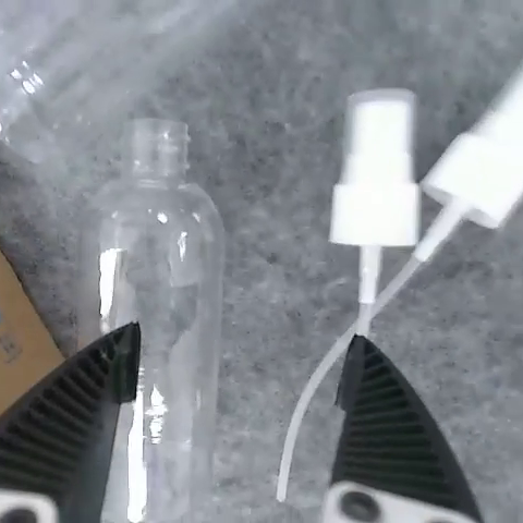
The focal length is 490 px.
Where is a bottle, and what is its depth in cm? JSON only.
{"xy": [151, 245], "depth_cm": 16.2}
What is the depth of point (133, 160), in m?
0.157
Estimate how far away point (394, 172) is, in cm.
12.9
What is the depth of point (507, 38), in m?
0.136
